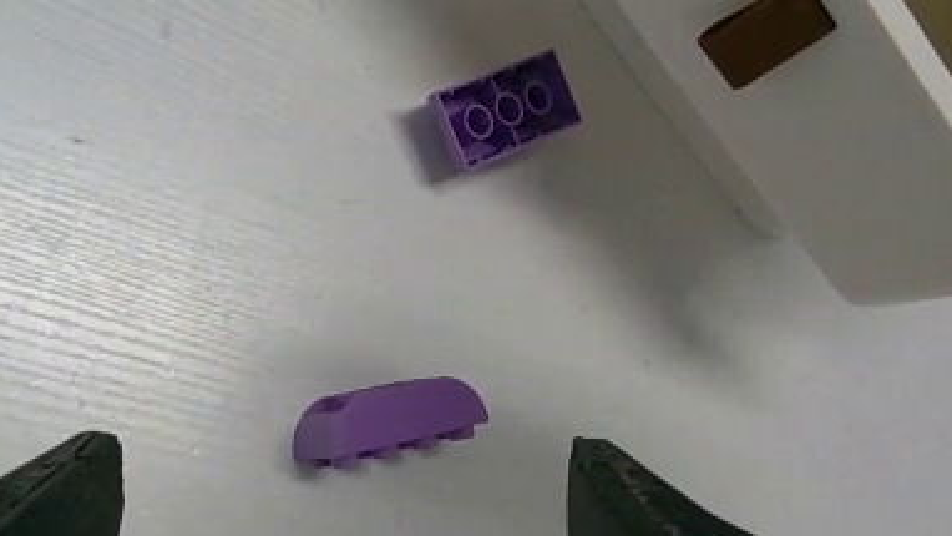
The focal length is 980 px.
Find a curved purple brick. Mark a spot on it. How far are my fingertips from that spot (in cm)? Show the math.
Where the fingertips would meet: at (339, 459), depth ≈ 14.9 cm
Curved purple brick: at (362, 425), depth ≈ 32.3 cm
Ahead = object depth − fingertip depth = 32.3 − 14.9 = 17.4 cm
Right of the fingertips ≈ 0.1 cm
Down from the fingertips ≈ 0.8 cm
Total distance = √(ahead² + right² + down²) = √(17.4² + 0.1² + 0.8²) = 17.4 cm
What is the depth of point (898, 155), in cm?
31.1
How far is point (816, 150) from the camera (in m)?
0.33
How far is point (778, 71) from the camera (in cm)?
31.3
